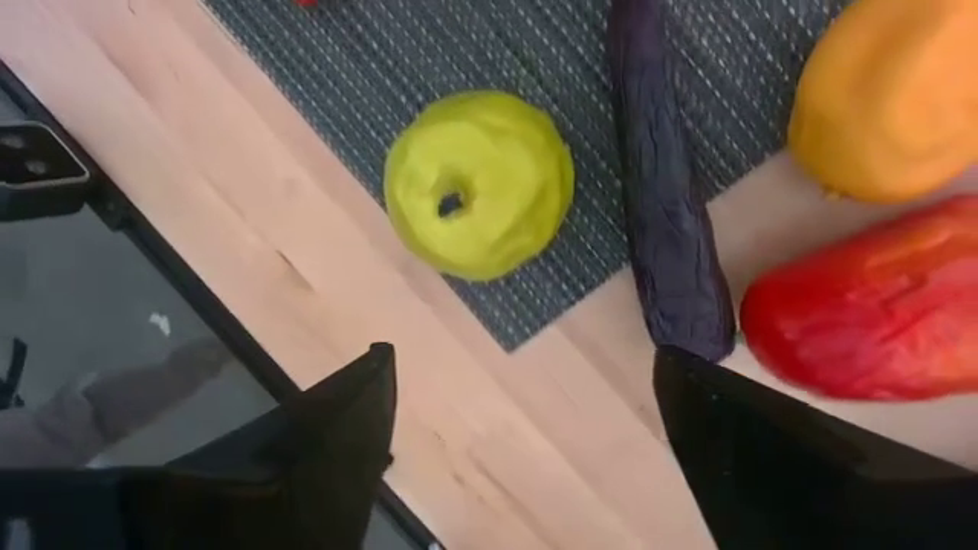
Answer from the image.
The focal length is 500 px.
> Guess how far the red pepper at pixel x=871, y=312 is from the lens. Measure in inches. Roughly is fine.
6 in
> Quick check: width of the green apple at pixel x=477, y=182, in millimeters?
71 mm
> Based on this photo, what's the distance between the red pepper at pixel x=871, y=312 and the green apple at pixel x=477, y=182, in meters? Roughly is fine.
0.14 m
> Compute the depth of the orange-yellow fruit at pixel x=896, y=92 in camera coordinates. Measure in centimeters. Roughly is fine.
14 cm
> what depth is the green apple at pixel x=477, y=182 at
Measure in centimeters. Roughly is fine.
17 cm
